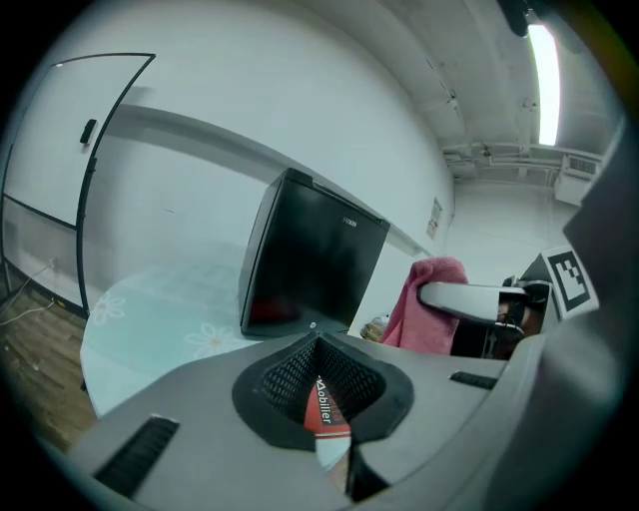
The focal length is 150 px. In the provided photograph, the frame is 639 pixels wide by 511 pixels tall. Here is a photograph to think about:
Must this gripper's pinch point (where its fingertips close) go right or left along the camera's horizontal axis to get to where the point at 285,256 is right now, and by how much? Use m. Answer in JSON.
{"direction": "left", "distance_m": 0.089}

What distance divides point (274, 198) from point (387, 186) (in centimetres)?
112.0

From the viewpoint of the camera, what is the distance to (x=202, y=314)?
378mm

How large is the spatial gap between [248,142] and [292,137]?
232mm

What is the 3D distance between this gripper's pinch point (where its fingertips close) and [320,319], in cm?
37.9

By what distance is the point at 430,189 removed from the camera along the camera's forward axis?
1.512 m

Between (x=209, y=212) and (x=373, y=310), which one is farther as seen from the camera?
(x=373, y=310)

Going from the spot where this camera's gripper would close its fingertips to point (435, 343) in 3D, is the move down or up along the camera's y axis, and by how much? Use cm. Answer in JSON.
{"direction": "down", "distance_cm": 2.0}

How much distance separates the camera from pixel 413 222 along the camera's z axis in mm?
1441

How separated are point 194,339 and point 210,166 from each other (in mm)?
825

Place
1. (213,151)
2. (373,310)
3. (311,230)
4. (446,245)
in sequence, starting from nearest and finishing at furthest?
1. (311,230)
2. (213,151)
3. (373,310)
4. (446,245)

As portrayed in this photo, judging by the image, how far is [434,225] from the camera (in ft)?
5.825

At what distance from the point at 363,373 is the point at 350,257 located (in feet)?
1.299

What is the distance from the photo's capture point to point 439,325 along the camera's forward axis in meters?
0.102

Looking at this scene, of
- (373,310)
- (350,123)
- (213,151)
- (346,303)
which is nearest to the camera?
(346,303)

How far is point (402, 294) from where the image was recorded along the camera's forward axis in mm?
155

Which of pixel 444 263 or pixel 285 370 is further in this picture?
pixel 444 263

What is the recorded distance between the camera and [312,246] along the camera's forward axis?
374mm

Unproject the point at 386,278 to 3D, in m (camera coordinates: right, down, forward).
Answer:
(0.804, 0.281, 1.684)

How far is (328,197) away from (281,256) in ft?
0.615

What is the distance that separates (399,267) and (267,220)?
72.56 inches

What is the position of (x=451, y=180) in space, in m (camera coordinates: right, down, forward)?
(2.186, -1.242, 1.845)

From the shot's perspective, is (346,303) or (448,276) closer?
(448,276)

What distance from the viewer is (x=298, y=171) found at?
0.313m

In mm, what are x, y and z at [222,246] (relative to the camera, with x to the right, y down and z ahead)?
(-551, -53, 770)

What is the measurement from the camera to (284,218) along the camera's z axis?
32.7 centimetres

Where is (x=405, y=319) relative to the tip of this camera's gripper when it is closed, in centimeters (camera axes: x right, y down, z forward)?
(7.5, 0.9, 1.6)
